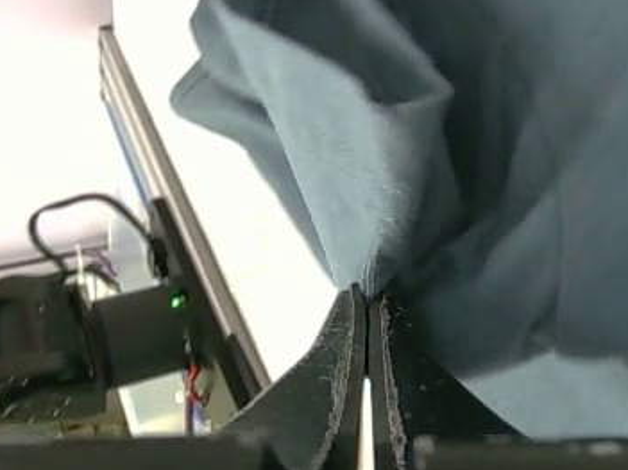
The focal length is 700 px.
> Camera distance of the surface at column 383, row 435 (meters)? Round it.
0.08 m
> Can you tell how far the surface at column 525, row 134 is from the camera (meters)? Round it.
0.15 m
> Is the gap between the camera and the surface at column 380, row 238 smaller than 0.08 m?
No
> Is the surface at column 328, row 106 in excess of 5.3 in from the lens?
Yes
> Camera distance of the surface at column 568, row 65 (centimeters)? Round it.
14 cm
